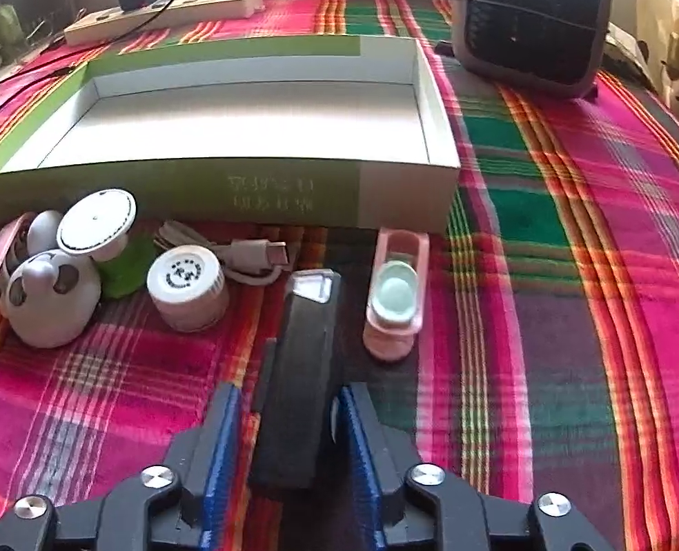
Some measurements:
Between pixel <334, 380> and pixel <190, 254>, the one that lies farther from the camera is pixel <190, 254>.
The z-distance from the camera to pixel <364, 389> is eleven centimetres.
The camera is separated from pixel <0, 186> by sixteen centimetres.
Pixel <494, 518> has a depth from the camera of six centimetres.
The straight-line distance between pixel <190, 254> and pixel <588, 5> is twenty-nine centimetres.
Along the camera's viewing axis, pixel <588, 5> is twenty-one centimetres out.
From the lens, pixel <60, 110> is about twenty-three centimetres away.
